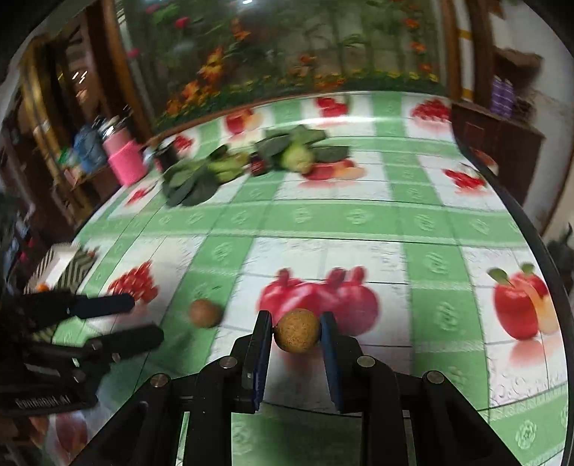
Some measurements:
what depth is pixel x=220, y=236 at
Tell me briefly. The distance from the camera to pixel x=220, y=236 is 238 mm.
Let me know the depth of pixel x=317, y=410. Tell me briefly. Pixel x=317, y=410 has a depth from the camera of 102 mm.
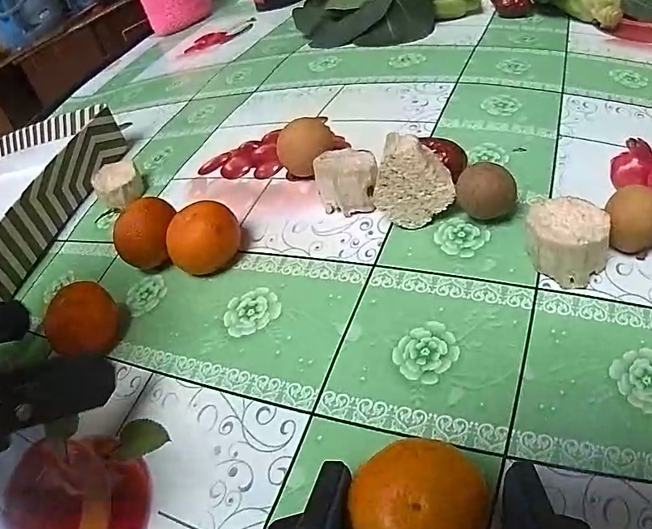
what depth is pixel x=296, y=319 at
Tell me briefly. The distance from the camera to pixel x=296, y=319 is 174 mm.
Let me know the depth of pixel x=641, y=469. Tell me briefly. Pixel x=641, y=469 has a depth from the camera of 104 mm.
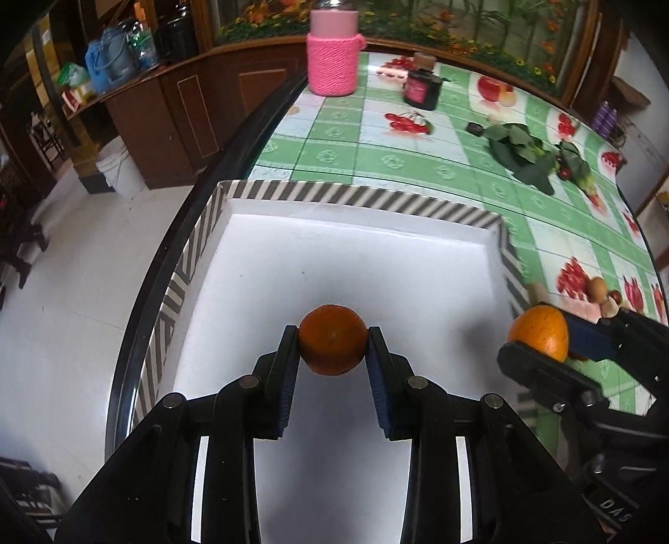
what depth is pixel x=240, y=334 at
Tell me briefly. The distance from the camera to pixel x=240, y=334 is 156 mm.
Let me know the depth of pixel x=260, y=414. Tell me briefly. Pixel x=260, y=414 has a depth from the camera of 68 mm.
